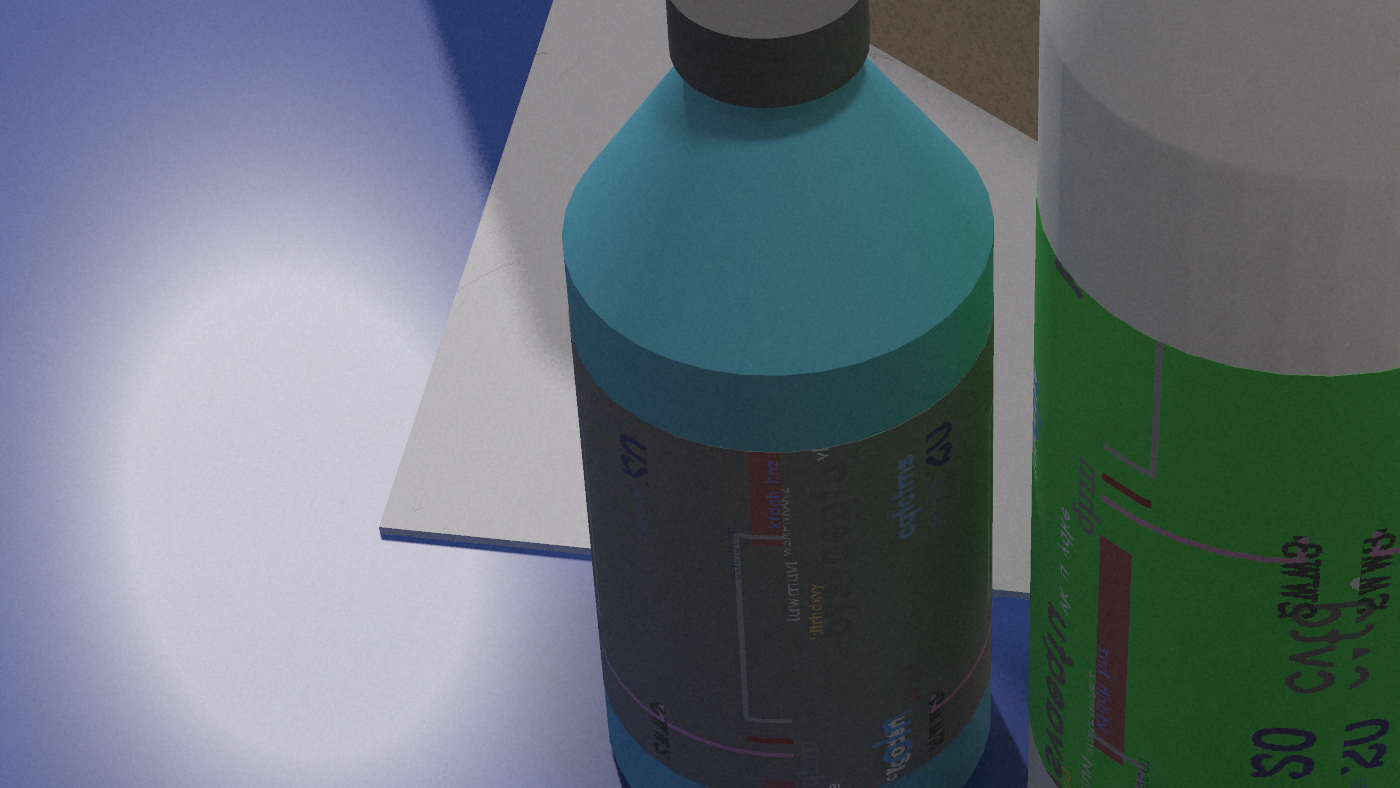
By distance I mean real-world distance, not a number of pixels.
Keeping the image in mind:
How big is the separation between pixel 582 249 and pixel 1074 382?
0.086m

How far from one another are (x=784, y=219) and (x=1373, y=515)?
9.8 cm

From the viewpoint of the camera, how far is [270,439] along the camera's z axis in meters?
0.761

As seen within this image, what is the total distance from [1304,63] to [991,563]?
0.172 meters

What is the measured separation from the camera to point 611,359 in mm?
615

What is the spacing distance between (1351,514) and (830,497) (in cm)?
9.0

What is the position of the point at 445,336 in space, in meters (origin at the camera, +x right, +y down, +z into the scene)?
(-0.049, -0.011, 0.776)

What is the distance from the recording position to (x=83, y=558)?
2.429 ft

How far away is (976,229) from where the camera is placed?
0.617 meters

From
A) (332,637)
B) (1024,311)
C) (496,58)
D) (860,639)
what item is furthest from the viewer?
(496,58)

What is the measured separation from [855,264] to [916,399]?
27 mm

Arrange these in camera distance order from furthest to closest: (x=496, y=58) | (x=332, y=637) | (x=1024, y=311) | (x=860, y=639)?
1. (x=496, y=58)
2. (x=1024, y=311)
3. (x=332, y=637)
4. (x=860, y=639)

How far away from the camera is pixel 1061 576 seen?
1.985 ft

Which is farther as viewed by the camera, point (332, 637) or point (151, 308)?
point (151, 308)

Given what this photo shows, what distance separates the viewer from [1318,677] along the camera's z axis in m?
0.587

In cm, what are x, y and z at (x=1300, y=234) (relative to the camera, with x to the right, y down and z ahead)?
(7.9, -2.1, 52.8)

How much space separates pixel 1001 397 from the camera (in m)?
0.757

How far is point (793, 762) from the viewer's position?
0.662 meters

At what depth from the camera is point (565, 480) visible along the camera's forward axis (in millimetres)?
747

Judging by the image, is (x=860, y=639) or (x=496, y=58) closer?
(x=860, y=639)

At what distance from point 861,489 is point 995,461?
0.128 metres

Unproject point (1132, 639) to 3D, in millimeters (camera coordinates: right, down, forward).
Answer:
(64, 36, 595)
